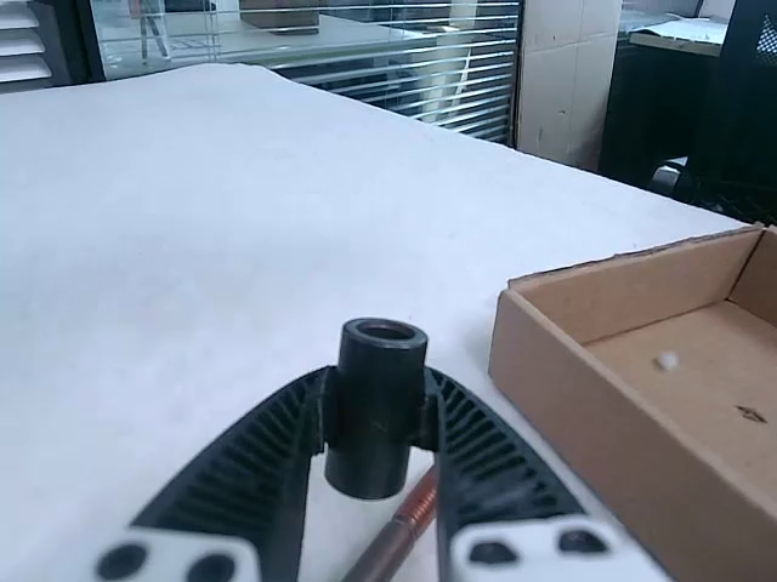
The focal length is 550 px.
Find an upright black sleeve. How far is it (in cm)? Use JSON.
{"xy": [379, 352], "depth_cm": 11.3}
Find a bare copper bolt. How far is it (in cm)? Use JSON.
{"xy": [403, 528], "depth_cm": 14.6}
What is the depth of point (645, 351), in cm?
23.3
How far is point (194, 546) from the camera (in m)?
0.072
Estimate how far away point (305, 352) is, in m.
0.241
